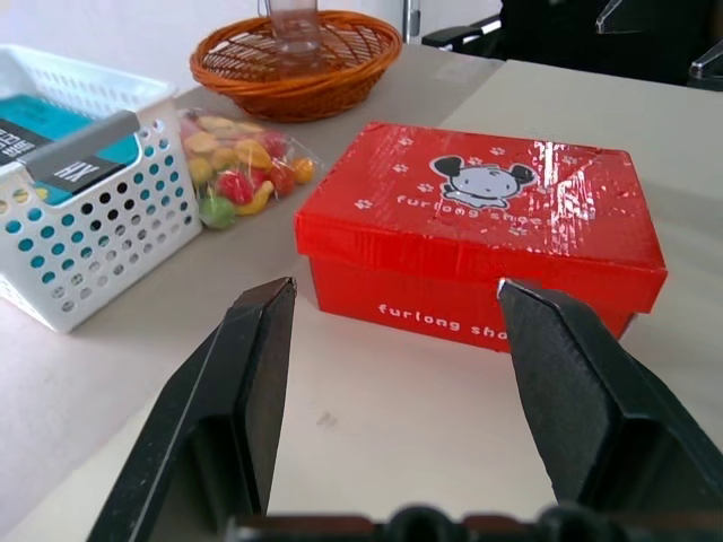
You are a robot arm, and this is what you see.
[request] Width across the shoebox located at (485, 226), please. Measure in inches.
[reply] 7.9 in
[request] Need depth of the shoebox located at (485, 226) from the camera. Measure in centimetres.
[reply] 25.5 cm
